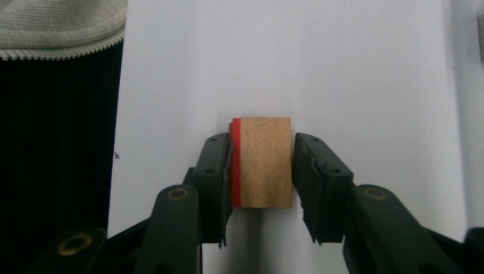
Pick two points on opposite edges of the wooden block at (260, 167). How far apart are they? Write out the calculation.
True span ≈ 3.1 cm
Edge pixels: (260, 118), (260, 207)
Span in the image = 207 - 118 = 89 px
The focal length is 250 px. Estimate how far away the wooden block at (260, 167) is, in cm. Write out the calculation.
Distance = focal length × true span / span in the image = 250 × 3.1 / 89 = 8.7 cm
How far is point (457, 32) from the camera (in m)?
0.115
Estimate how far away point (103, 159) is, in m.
0.142
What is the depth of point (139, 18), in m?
0.124
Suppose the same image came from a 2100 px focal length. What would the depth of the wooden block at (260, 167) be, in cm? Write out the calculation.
Distance = focal length × true span / span in the image = 2100 × 3.1 / 89 = 73.1 cm
